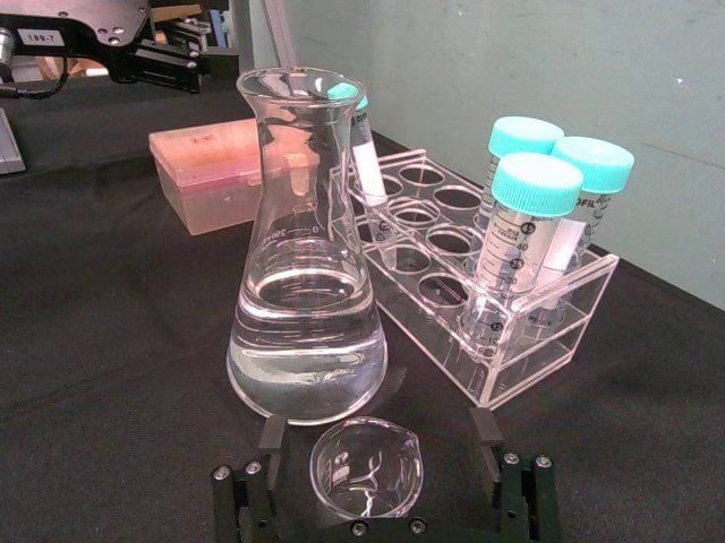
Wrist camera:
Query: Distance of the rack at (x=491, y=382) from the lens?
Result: About 21.8 cm
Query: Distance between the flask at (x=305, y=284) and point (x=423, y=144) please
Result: About 88.9 cm
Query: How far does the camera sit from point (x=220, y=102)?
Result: About 59.8 cm
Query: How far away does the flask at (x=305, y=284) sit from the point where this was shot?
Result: About 18.9 cm
